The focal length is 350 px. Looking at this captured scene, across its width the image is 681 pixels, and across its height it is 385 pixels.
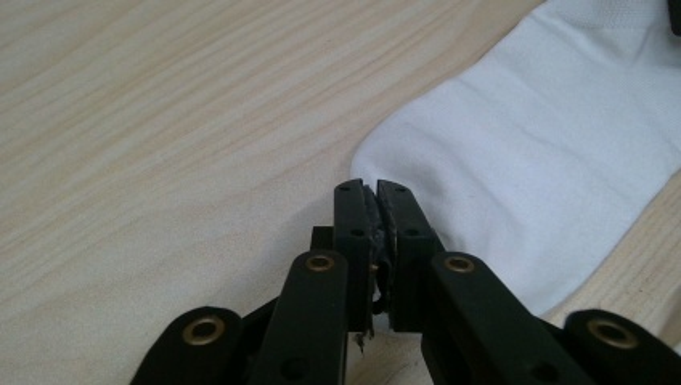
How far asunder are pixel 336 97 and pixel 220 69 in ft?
0.160

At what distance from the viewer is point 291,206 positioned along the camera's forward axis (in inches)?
4.64

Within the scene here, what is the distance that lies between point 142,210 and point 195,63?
0.065 metres

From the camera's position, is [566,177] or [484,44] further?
[484,44]

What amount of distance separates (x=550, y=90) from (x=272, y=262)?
0.130 meters

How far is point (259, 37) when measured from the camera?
0.149 meters

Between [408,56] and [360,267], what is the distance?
0.107 m

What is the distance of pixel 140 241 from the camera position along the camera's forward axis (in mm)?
111

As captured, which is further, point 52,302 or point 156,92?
point 156,92

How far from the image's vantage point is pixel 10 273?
0.106 meters

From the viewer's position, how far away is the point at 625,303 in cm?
10.8

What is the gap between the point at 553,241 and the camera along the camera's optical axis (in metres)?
0.116

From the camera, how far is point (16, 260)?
0.353ft

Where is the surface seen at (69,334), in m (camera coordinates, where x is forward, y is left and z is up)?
(0.099, 0.078, -0.041)

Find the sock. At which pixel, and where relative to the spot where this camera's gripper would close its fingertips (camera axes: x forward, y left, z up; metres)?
(548, 161), offset (0.015, -0.068, 0.019)

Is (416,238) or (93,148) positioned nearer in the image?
(416,238)

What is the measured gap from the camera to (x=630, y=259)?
11.4cm

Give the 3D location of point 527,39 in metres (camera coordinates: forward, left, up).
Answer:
(0.154, -0.083, 0.069)
